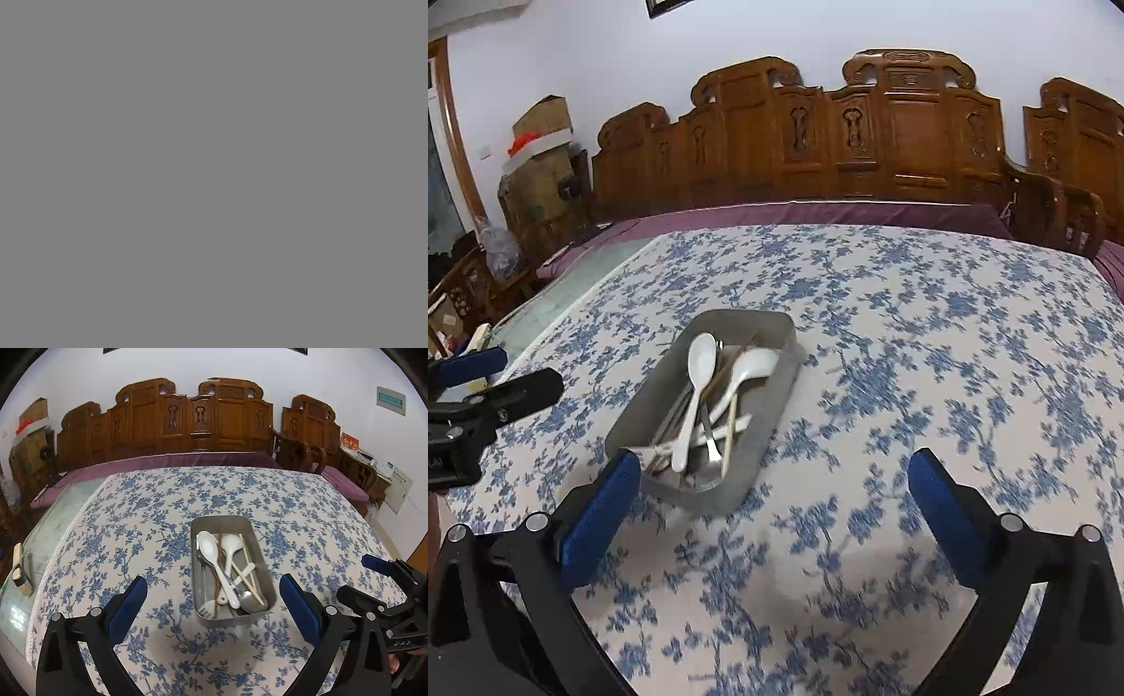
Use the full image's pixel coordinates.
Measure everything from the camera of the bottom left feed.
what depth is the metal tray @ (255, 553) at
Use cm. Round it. 31
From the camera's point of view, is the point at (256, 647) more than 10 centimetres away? yes
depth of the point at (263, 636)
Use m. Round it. 0.22
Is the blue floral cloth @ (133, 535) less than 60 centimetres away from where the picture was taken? yes
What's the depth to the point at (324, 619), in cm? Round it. 6
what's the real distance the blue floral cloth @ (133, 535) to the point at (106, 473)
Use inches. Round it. 35
